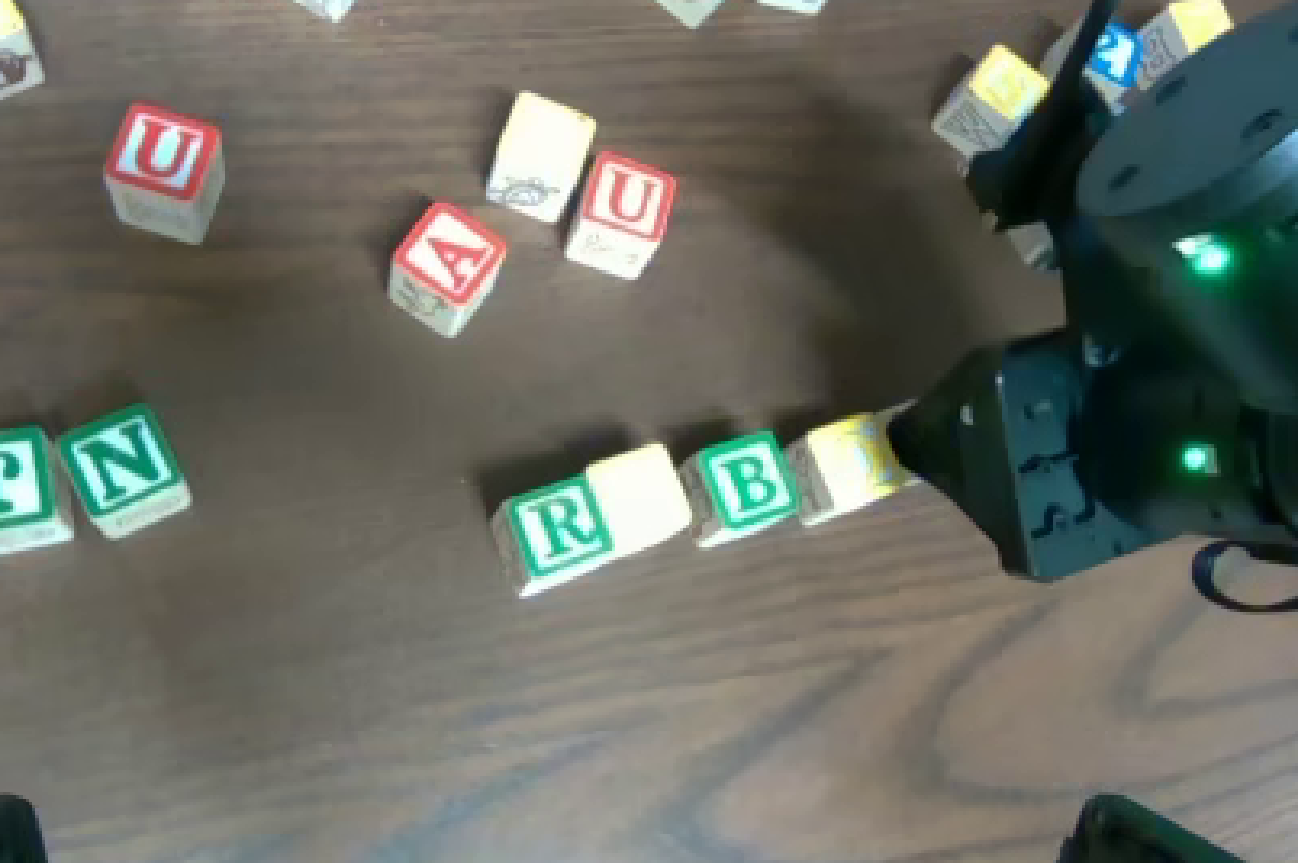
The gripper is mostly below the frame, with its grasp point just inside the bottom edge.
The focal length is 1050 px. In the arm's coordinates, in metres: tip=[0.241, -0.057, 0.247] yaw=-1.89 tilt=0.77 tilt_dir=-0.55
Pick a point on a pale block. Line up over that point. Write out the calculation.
Pale block: at (549, 133)
Spot straight below the gripper: (367, 814)
Offset right in the picture ~ 0.049 m
Offset up in the picture ~ 0.234 m
Picture right, in the arm's axes = (cos(yaw), sin(yaw)) = (cos(-1.89), sin(-1.89)) = (-0.314, -0.949)
Picture up, in the arm's axes = (-sin(yaw), cos(yaw)) = (0.949, -0.314)
Move = offset right * picture right + offset up * picture up = 0.049 * (-0.314, -0.949) + 0.234 * (0.949, -0.314) = (0.207, -0.120) m
New position = tip + move = (0.241, -0.057) + (0.207, -0.120) = (0.448, -0.177) m
Length of the move = sqrt(0.207**2 + (-0.120)**2) = 0.239 m
Lined up to begin with (within 0.02 m)? 0.239 >= 0.02, so no
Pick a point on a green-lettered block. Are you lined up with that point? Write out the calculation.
Green-lettered block: at (120, 458)
Spot straight below the gripper: (367, 814)
Offset right in the picture ~ -0.081 m
Offset up in the picture ~ 0.103 m
Picture right, in the arm's axes = (cos(yaw), sin(yaw)) = (cos(-1.89), sin(-1.89)) = (-0.314, -0.949)
Picture up, in the arm's axes = (-sin(yaw), cos(yaw)) = (0.949, -0.314)
Move = offset right * picture right + offset up * picture up = -0.081 * (-0.314, -0.949) + 0.103 * (0.949, -0.314) = (0.123, 0.045) m
New position = tip + move = (0.241, -0.057) + (0.123, 0.045) = (0.364, -0.012) m
Length of the move = sqrt(0.123**2 + 0.045**2) = 0.131 m
Lined up (within 0.02 m)? 0.131 >= 0.02, so no
